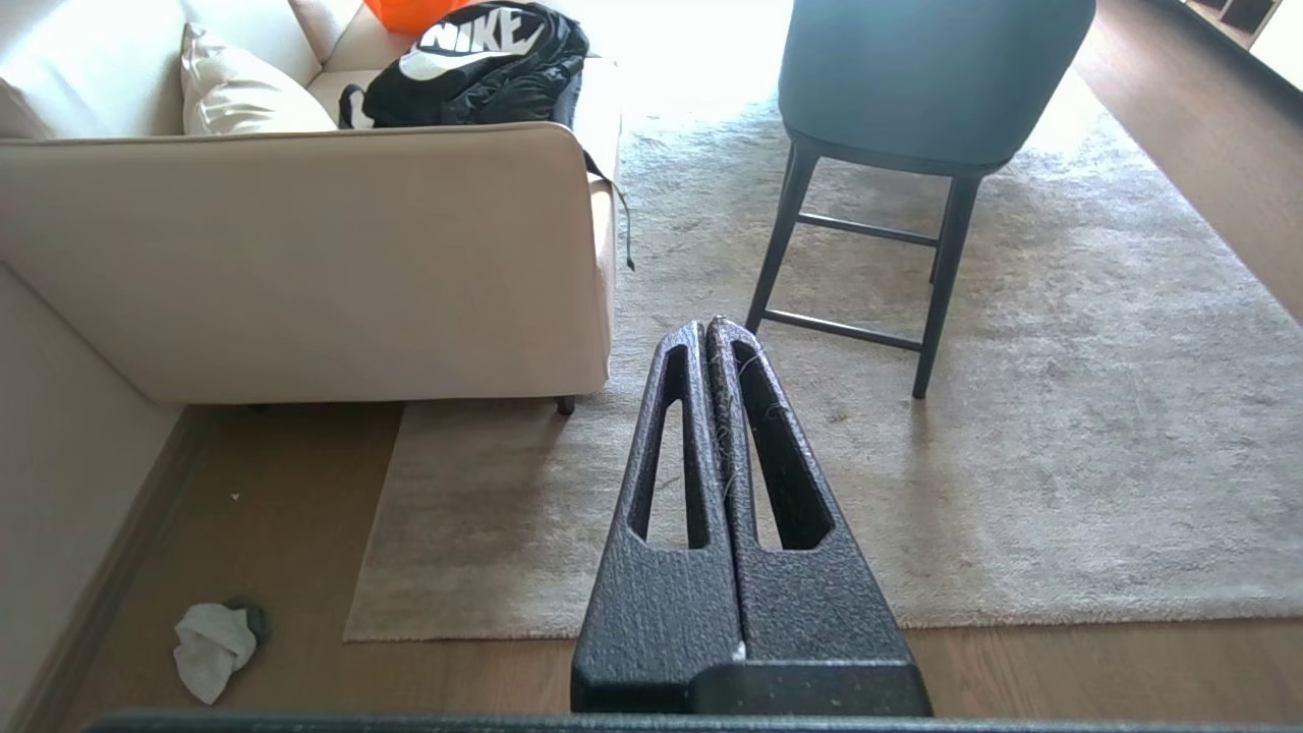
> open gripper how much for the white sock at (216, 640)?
That'd be about 115 millimetres.
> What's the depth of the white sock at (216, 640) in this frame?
The white sock at (216, 640) sits about 1009 millimetres away.
